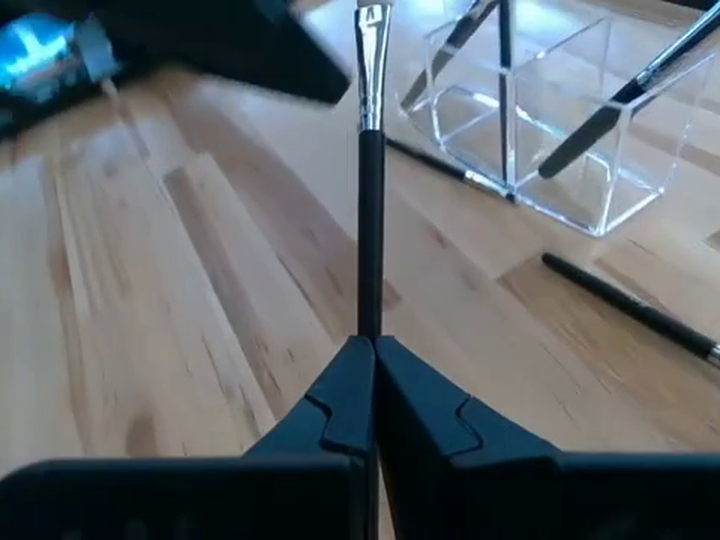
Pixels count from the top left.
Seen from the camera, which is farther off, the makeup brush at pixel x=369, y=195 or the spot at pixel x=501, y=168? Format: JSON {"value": "spot at pixel x=501, y=168"}
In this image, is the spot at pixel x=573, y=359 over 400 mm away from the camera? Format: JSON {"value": false}
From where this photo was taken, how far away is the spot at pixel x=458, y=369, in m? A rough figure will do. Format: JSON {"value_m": 0.23}
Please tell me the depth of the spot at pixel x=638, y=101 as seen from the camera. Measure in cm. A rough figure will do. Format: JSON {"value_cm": 23}
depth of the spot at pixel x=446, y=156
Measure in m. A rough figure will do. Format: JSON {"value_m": 0.33}
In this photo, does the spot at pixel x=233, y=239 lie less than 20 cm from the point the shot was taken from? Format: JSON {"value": false}
